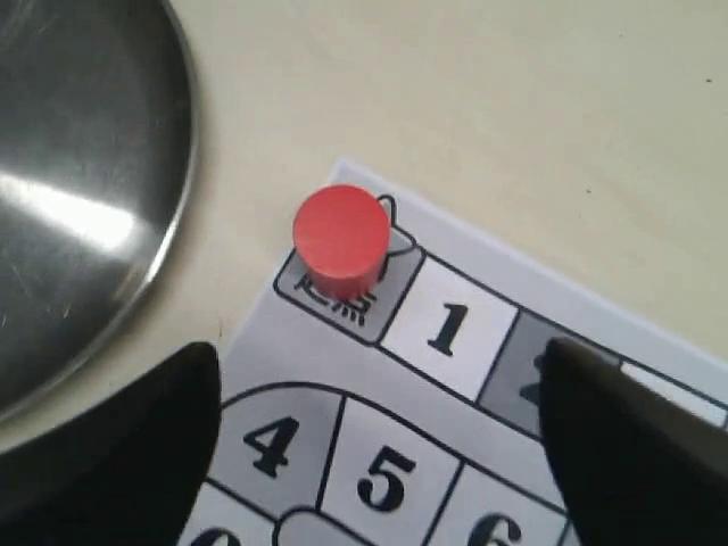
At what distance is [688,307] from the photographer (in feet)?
0.807

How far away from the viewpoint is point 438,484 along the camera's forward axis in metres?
0.227

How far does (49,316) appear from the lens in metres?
0.237

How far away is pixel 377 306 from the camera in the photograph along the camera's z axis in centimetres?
24.3

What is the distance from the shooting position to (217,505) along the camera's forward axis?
222mm

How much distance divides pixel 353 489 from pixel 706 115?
235 millimetres

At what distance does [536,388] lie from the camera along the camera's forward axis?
0.236 m

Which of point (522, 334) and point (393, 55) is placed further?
point (393, 55)

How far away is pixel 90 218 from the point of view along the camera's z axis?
247mm

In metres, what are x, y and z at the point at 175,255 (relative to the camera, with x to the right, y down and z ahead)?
(-0.082, 0.002, 0.247)

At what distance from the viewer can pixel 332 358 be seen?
9.35 inches

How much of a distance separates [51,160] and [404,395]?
0.187m

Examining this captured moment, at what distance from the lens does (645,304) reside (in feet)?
0.807

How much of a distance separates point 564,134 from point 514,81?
0.035 meters

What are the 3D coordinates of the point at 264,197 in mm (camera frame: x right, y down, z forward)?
(-44, -24, 254)

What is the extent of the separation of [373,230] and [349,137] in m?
0.081

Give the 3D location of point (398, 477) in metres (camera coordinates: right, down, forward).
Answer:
(0.015, 0.091, 0.227)

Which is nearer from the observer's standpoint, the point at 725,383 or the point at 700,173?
the point at 725,383

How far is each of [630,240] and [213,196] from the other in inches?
7.42

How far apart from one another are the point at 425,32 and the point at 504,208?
0.096 meters

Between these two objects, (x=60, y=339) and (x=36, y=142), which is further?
(x=36, y=142)
